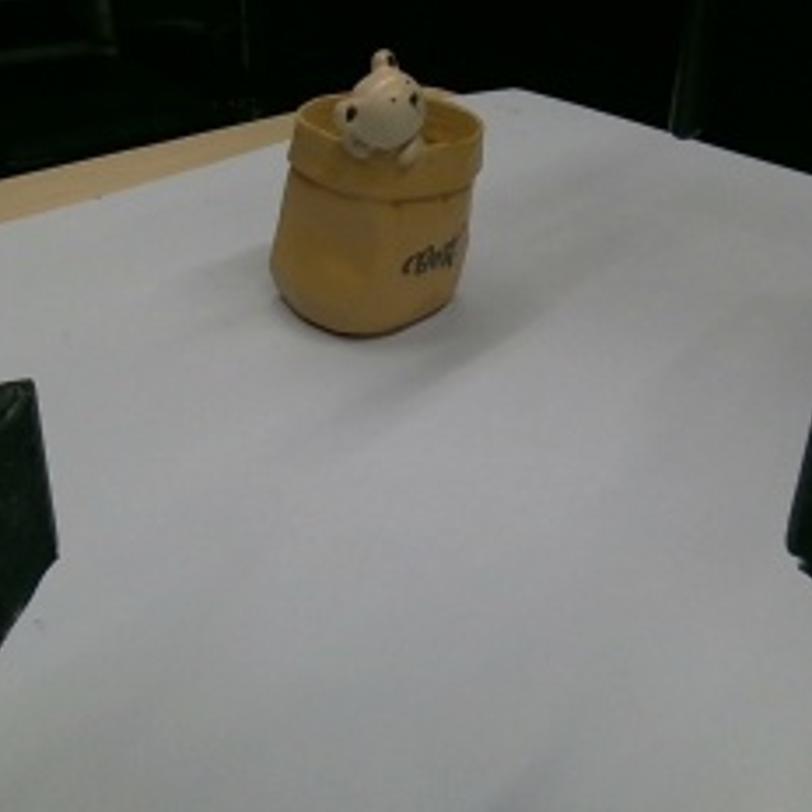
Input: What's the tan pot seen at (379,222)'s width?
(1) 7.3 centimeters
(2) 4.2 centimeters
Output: 1
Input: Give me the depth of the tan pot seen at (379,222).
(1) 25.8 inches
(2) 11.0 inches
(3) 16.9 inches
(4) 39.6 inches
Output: 2
